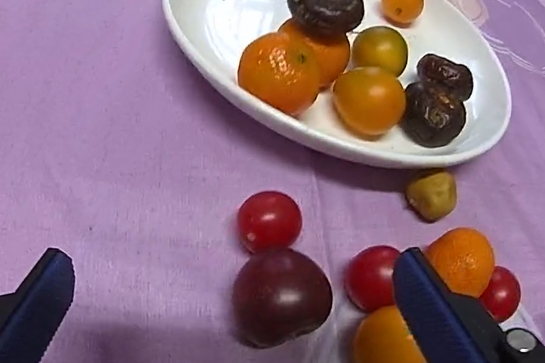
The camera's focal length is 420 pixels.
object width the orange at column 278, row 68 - 43 millimetres
